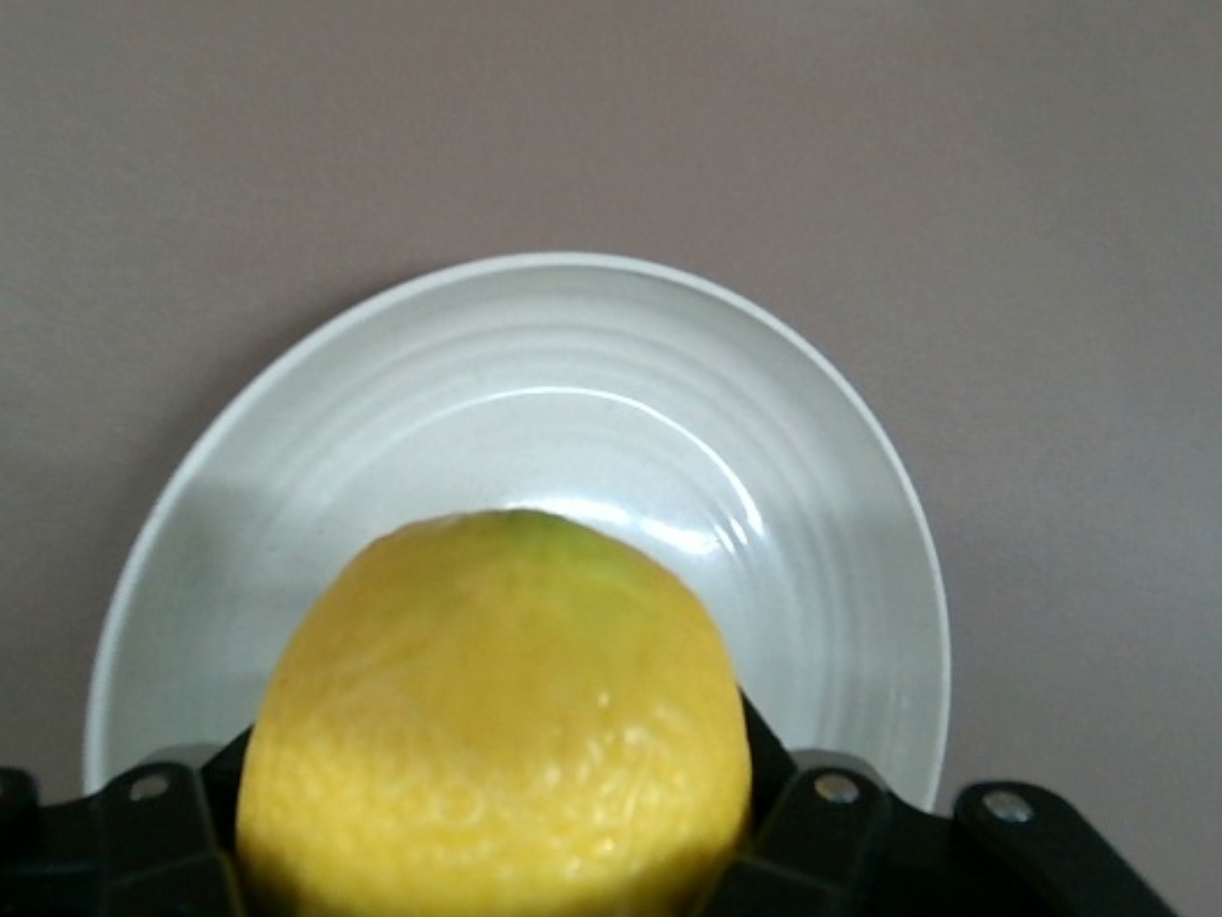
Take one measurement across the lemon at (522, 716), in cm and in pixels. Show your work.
Actual size ≈ 5.7 cm
Endpoints: (259, 716), (741, 716)
Size in the image = 741 − 259 = 482 px
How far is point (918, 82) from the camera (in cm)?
27.0
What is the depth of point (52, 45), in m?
0.19
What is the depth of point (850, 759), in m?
0.12
